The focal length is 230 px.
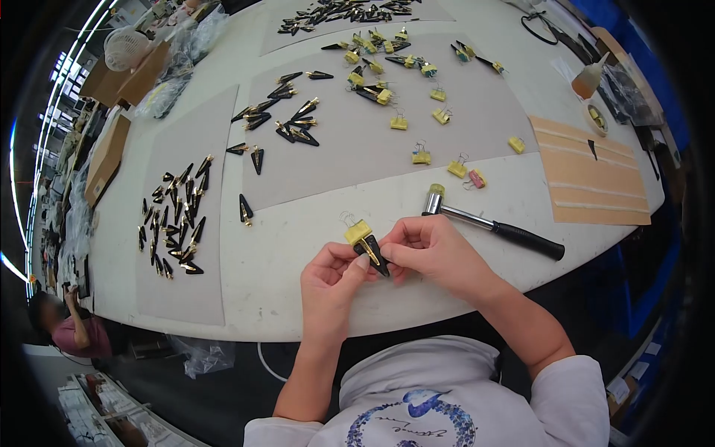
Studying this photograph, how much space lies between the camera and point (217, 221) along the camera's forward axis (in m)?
0.36

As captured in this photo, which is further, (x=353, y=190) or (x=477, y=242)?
(x=353, y=190)

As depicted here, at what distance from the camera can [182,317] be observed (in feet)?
1.07

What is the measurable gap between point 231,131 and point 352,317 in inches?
16.87

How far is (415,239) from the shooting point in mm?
261

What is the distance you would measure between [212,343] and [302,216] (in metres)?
0.43

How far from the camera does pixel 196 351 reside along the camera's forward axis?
418mm

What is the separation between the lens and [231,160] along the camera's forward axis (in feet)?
1.28

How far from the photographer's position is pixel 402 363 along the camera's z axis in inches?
12.98

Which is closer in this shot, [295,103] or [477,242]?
[477,242]

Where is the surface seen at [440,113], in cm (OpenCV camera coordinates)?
(14.6, -18.3, 32.6)

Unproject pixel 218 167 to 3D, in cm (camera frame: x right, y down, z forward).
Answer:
(-26.8, -11.6, 39.4)

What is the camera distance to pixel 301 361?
241 mm

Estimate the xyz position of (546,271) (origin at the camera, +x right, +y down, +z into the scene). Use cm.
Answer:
(29.6, 7.0, 24.9)

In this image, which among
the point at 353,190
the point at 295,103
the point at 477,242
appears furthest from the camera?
the point at 295,103

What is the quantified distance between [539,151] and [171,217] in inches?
29.44

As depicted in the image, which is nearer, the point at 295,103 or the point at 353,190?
the point at 353,190

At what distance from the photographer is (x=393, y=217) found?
30.7 centimetres

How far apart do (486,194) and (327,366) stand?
322 mm

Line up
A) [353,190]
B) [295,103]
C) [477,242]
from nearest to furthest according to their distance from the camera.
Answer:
[477,242], [353,190], [295,103]

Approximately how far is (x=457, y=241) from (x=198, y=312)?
1.396ft

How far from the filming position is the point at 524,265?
0.26 metres

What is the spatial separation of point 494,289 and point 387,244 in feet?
0.42
